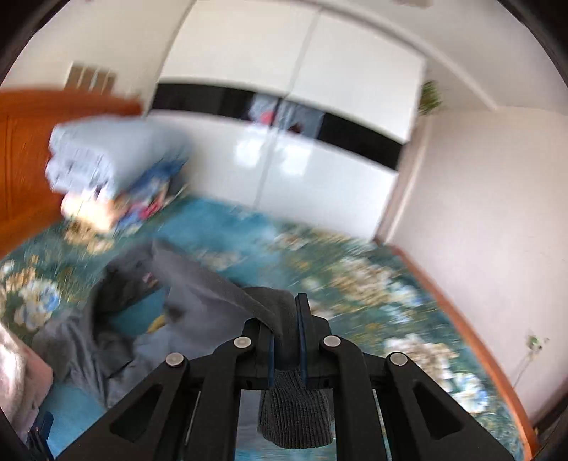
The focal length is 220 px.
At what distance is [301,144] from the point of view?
147.7 centimetres

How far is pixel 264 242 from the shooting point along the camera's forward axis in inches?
40.01

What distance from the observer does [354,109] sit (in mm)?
1368

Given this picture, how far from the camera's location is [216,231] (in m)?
0.986

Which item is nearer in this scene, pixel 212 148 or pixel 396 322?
pixel 396 322

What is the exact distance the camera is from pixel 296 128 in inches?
56.06

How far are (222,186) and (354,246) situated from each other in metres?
1.031

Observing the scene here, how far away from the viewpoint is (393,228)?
10.228 ft

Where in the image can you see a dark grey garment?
(213, 287)

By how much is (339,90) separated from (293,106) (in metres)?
0.383

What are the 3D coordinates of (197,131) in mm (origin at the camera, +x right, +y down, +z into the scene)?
(-635, -836, 1375)

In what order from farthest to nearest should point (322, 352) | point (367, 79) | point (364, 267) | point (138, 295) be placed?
point (367, 79) → point (364, 267) → point (138, 295) → point (322, 352)

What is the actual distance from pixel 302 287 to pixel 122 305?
0.585 meters

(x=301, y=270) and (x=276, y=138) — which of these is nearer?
(x=301, y=270)

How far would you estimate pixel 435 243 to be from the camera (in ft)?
7.239

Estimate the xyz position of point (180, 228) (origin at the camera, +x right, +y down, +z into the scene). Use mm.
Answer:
(-459, -67, 904)

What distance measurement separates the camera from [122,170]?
1.813ft

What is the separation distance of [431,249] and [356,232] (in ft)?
4.396
